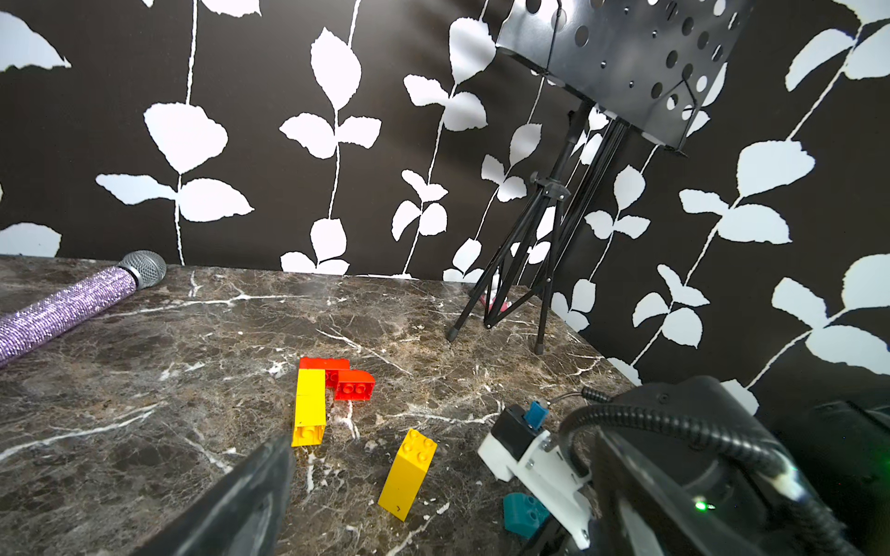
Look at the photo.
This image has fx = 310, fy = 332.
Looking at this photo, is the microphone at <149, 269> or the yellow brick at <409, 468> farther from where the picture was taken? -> the microphone
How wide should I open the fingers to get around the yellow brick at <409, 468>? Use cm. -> roughly 3.2 cm
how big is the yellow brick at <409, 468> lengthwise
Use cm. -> roughly 8.3 cm
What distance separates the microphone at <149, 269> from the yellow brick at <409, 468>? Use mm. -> roughly 444 mm
